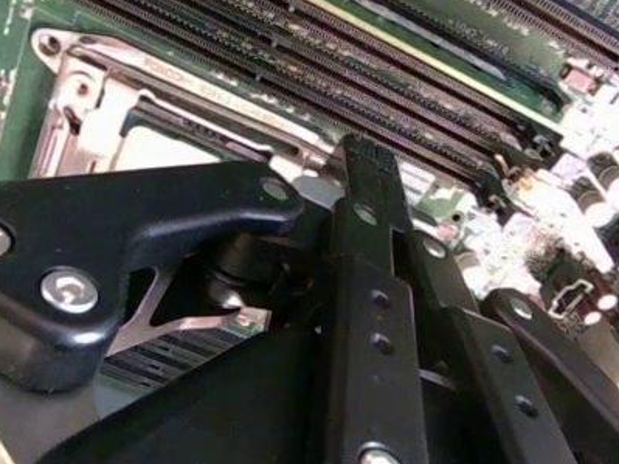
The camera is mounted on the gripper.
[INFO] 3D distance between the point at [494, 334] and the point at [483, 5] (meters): 0.09
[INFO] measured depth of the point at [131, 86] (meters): 0.16
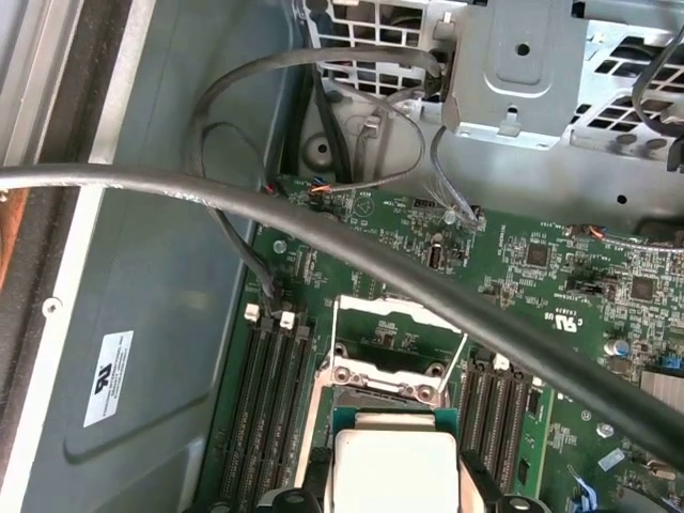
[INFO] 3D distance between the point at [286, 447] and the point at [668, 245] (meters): 0.24
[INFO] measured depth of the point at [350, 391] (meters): 0.24
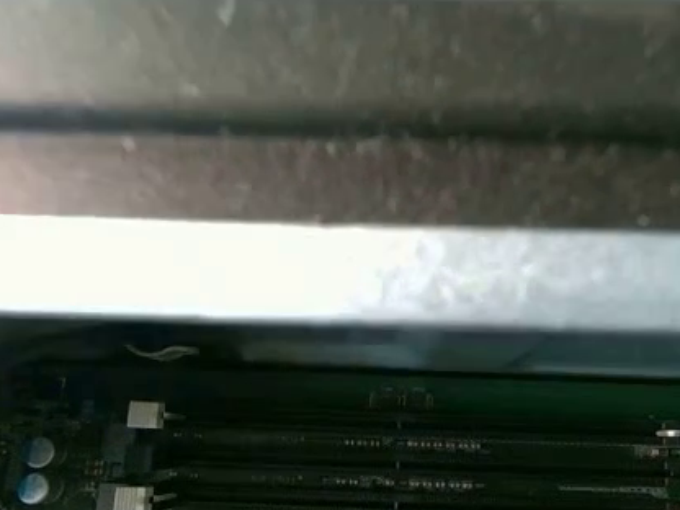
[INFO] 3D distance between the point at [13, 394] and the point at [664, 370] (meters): 0.18
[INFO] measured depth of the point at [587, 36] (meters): 0.03
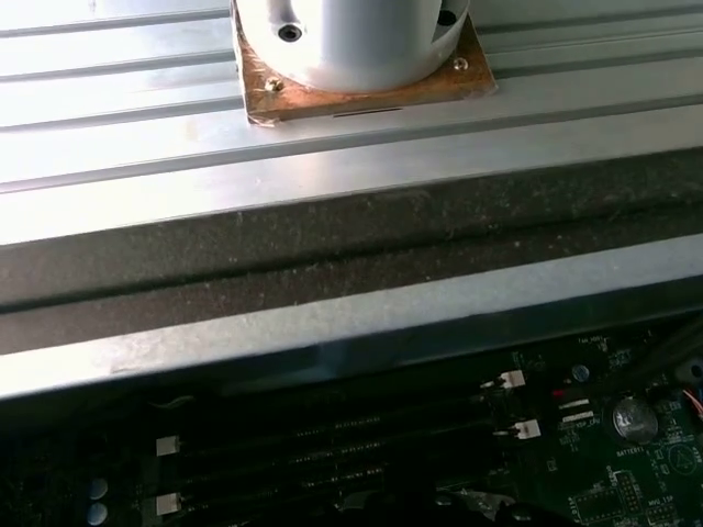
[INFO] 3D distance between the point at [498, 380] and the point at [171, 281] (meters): 0.16
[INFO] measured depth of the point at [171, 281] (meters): 0.05
